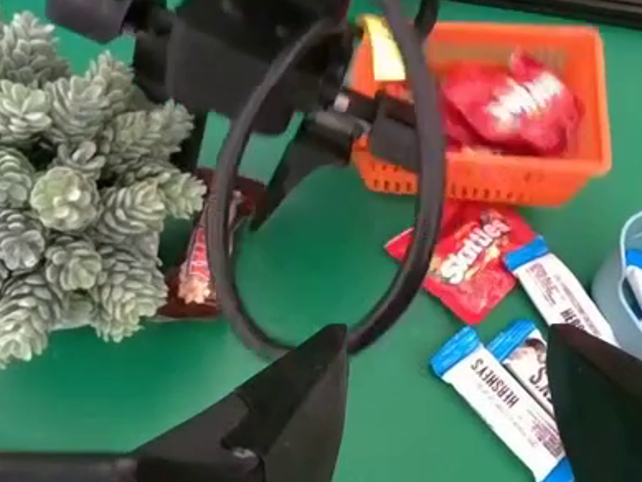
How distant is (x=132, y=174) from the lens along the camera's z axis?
0.753 ft

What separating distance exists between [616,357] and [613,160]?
0.35 m

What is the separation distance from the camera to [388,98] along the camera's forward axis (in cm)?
25.8

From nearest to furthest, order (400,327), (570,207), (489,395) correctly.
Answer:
(489,395) → (400,327) → (570,207)

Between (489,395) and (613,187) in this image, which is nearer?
(489,395)

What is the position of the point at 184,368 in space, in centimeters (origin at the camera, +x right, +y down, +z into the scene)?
(-7.1, 6.8, 29.0)

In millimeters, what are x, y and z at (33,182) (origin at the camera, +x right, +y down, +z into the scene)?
(-97, -20, 193)

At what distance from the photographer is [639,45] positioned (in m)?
0.44

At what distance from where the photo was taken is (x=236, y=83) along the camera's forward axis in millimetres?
200

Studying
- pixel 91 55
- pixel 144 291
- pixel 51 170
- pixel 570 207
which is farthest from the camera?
pixel 91 55

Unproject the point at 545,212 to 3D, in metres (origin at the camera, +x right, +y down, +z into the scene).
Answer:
(0.152, -0.020, 0.348)

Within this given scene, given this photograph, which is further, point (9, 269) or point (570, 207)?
point (570, 207)

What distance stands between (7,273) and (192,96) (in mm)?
92

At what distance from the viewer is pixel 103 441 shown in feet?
0.89

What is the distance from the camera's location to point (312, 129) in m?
0.27

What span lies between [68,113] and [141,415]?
152 millimetres

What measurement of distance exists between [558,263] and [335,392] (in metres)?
0.27

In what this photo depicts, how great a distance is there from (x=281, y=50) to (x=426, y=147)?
0.245 feet

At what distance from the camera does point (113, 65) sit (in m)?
0.23

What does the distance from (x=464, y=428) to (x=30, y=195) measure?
0.738 ft

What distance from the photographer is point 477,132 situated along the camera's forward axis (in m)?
0.33

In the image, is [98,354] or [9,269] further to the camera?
[98,354]

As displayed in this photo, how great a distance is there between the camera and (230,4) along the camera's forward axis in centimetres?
19.9
